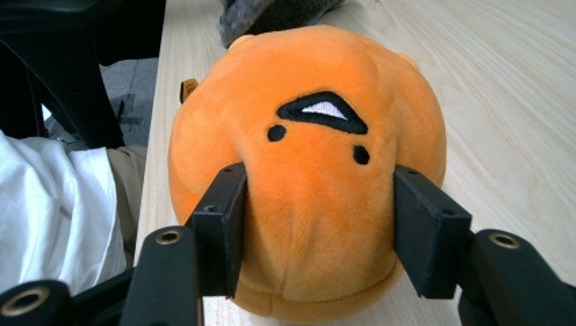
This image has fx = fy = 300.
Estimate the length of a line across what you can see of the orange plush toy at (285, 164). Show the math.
Actual span ≈ 7.8 cm
Endpoints: (176, 116), (393, 212)
Apparent span = √((393 - 176)² + (212 - 116)²) = 237 px
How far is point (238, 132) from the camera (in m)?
0.087
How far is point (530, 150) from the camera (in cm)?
19.6
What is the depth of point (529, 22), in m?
0.289
